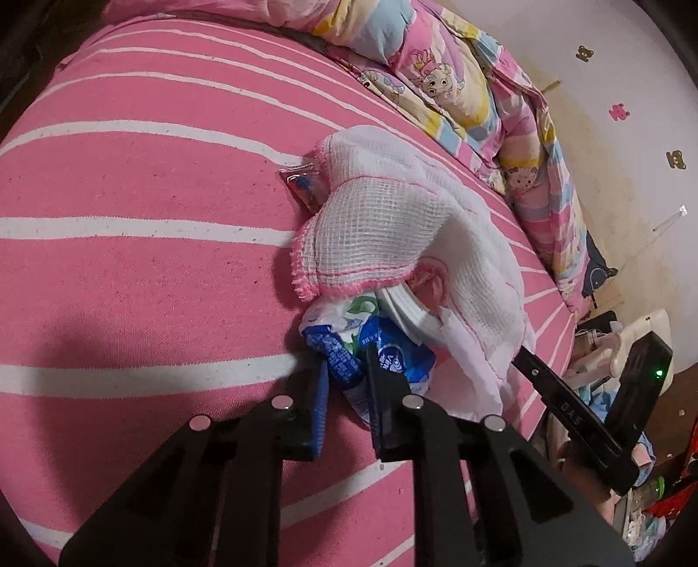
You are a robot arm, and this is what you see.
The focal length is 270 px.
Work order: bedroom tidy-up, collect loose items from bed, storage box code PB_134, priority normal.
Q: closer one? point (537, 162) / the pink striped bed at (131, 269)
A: the pink striped bed at (131, 269)
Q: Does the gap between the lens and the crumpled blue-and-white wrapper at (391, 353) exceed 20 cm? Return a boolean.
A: false
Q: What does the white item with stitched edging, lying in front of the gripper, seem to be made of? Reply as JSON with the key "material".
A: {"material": "fabric"}
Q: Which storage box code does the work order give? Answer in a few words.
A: PB_134
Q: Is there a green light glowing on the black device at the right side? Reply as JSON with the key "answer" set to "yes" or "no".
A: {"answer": "yes"}
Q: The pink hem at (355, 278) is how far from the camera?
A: 11.2 cm
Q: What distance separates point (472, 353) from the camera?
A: 11.4 cm
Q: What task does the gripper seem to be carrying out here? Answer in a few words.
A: picking up items from a bed
